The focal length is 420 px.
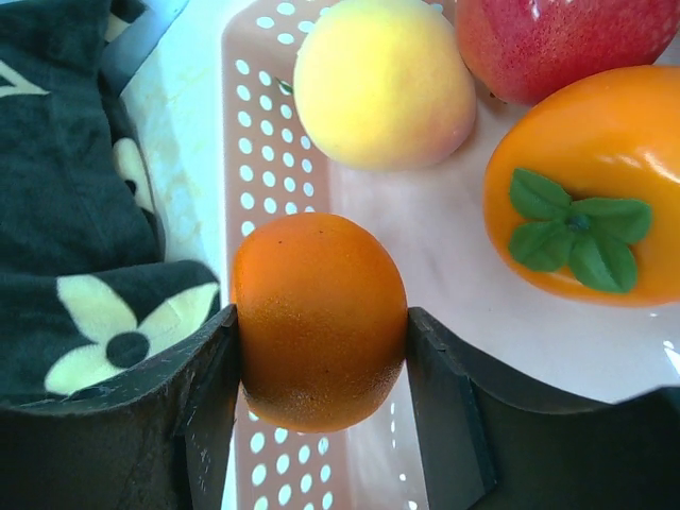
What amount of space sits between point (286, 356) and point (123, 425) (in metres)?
0.063

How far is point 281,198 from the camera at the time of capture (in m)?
0.234

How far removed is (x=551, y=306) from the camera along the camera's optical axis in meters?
0.189

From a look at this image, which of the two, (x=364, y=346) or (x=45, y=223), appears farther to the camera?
(x=45, y=223)

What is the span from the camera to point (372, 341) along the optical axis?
123mm

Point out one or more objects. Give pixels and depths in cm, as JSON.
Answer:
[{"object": "orange", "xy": [320, 320], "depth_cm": 11.8}, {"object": "green leaf", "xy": [614, 217], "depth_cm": 12.4}, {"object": "red apple", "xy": [553, 44], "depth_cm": 14.0}, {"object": "yellow-orange fruit", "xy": [383, 80], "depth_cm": 16.8}]

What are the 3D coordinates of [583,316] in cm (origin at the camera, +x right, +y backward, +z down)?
(10.7, -18.1, 2.5)

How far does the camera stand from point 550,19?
0.136 meters

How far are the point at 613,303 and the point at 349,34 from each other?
146mm

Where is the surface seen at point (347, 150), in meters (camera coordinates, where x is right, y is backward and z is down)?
(0.004, -0.192, -0.050)

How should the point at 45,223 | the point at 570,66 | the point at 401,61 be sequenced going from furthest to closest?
the point at 45,223, the point at 401,61, the point at 570,66

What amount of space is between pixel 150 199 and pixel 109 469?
379 millimetres

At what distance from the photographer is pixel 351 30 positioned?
0.174m

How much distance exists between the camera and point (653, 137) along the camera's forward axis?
114 millimetres

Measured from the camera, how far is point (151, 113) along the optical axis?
410mm

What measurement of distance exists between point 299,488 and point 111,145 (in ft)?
1.130

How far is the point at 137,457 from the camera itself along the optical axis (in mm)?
61

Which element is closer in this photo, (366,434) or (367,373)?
(367,373)
